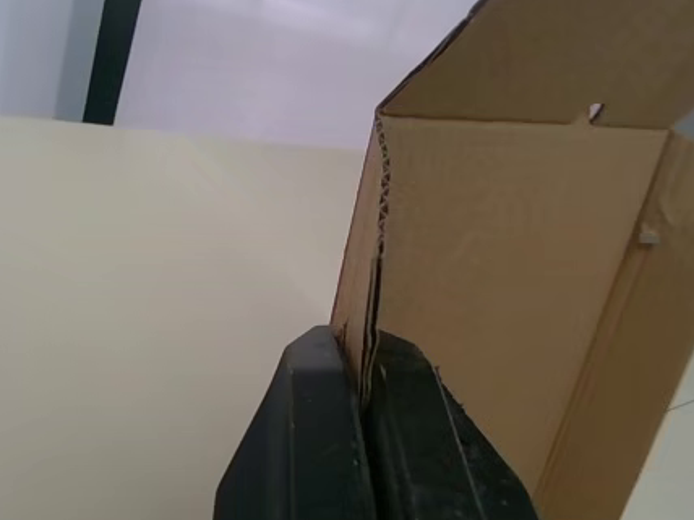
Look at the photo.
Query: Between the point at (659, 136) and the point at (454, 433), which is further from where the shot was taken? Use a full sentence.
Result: Measured from the camera, the farther of the point at (454, 433) and the point at (659, 136) is the point at (659, 136).
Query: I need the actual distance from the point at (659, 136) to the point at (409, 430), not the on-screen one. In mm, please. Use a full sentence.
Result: The distance from the point at (659, 136) to the point at (409, 430) is 142mm.
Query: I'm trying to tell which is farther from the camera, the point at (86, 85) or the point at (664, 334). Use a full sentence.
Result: Measured from the camera, the farther of the point at (86, 85) and the point at (664, 334) is the point at (86, 85).
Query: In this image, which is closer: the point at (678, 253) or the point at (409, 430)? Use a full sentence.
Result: In the comparison between the point at (678, 253) and the point at (409, 430), the closer to the camera is the point at (409, 430).
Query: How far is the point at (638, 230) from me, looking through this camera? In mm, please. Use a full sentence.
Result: The image puts the point at (638, 230) at a depth of 194mm.
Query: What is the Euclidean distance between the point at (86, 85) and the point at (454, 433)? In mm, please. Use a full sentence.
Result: Measured point to point, the point at (86, 85) and the point at (454, 433) are 721mm apart.
